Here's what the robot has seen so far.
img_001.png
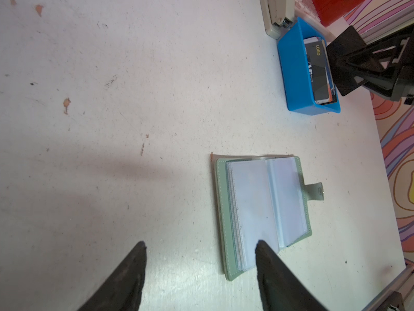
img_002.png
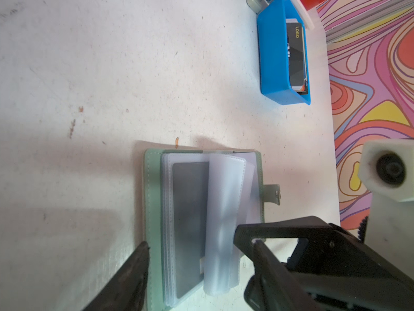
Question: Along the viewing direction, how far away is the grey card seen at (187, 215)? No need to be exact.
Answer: 0.13 metres

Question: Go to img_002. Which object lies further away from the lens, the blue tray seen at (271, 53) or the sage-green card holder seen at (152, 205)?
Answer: The blue tray

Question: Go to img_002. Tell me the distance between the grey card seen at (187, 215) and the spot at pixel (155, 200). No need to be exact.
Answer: 0.03 metres

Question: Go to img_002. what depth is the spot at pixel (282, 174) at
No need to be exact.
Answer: 0.28 metres

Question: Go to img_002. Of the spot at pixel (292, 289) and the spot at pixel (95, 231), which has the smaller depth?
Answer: The spot at pixel (292, 289)

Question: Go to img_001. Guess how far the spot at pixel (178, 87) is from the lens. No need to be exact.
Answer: 0.17 metres

